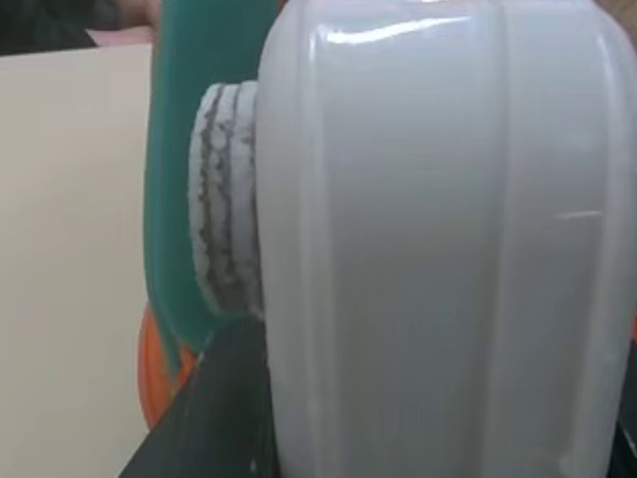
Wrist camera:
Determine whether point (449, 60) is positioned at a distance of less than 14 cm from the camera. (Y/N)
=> Y
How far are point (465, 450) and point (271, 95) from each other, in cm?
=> Approximately 3 cm.
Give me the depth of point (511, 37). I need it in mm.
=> Point (511, 37) sits about 61 mm away.
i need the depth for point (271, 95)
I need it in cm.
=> 6 cm.
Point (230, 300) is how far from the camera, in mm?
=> 70 mm, roughly.
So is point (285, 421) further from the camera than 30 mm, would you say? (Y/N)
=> Y
